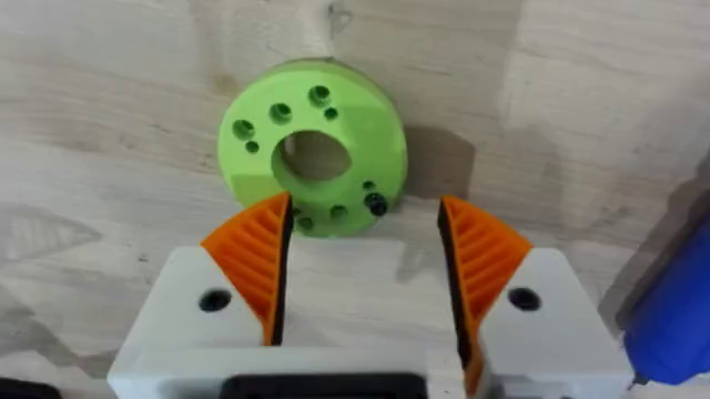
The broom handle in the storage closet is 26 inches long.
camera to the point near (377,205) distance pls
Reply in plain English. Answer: In this image, the depth of the point near (377,205) is roughly 19.5cm.
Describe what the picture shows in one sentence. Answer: A gripper with orange ribbed fingers is positioned near a green ring-shaped part with several holes on a light wooden surface, with a blue object at the right edge.
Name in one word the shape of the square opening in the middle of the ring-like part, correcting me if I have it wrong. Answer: Round
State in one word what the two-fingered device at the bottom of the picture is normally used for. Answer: Gripping
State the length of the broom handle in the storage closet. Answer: 26 inches
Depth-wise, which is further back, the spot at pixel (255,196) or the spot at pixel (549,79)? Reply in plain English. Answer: For the spot at pixel (255,196) versus the spot at pixel (549,79), the deeper object is the spot at pixel (255,196).
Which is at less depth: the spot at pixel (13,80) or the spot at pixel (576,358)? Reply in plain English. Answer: Between the spot at pixel (13,80) and the spot at pixel (576,358), the one closer to the camera is the spot at pixel (576,358).
